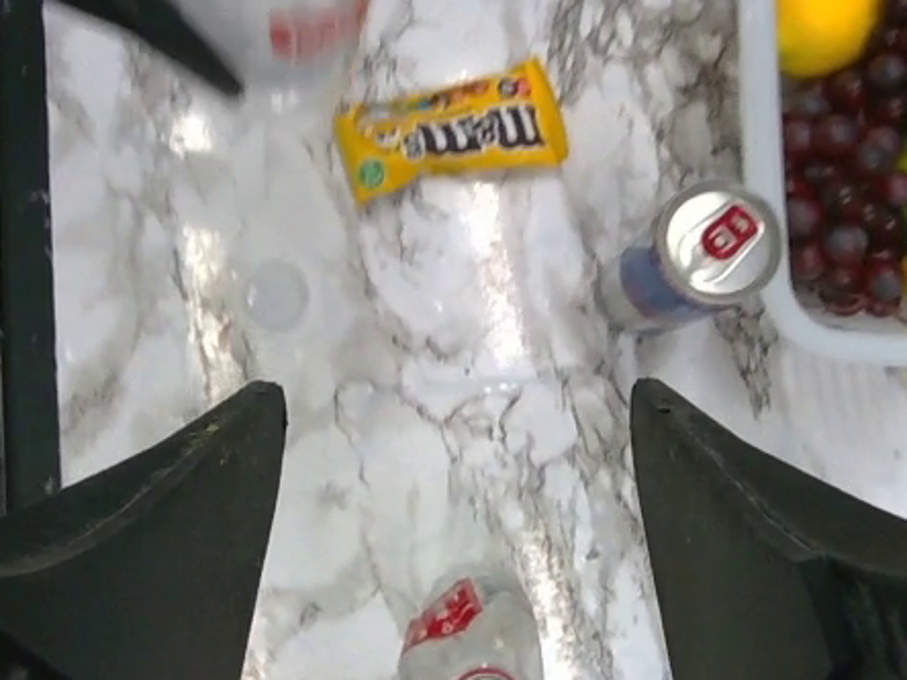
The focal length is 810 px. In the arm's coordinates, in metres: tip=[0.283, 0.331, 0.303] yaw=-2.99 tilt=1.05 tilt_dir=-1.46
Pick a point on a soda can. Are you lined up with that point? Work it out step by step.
Soda can: pixel (707, 254)
Going straight down, the gripper lands at: (437, 426)
Gap right in the image ≈ 0.106 m
Gap up in the image ≈ 0.065 m
Image right, in the arm's axes = (cos(yaw), sin(yaw)) = (cos(-2.99), sin(-2.99)) = (-0.989, -0.151)
Image up, in the arm's axes = (-sin(yaw), cos(yaw)) = (0.151, -0.989)
Move = gap right × image right + gap up × image up = 0.106 × (-0.989, -0.151) + 0.065 × (0.151, -0.989) = (-0.095, -0.080) m
Goal = tip + move = (0.283, 0.331) + (-0.095, -0.080) = (0.188, 0.251) m
Distance to move = √((-0.095)² + (-0.080)²) = 0.124 m
Lined up (within 0.02 m)? 0.124 ≥ 0.02, so no
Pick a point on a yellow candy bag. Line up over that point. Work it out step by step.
Yellow candy bag: pixel (493, 121)
Going straight down, the gripper lands at: (437, 426)
Gap right in the image ≈ 0.030 m
Gap up in the image ≈ 0.162 m
Image right, in the arm's axes = (cos(yaw), sin(yaw)) = (cos(-2.99), sin(-2.99)) = (-0.989, -0.151)
Image up, in the arm's axes = (-sin(yaw), cos(yaw)) = (0.151, -0.989)
Move = gap right × image right + gap up × image up = 0.030 × (-0.989, -0.151) + 0.162 × (0.151, -0.989) = (-0.005, -0.165) m
Goal = tip + move = (0.283, 0.331) + (-0.005, -0.165) = (0.278, 0.166) m
Distance to move = √((-0.005)² + (-0.165)²) = 0.165 m
Lined up before moving (within 0.02 m)? 0.165 ≥ 0.02, so no
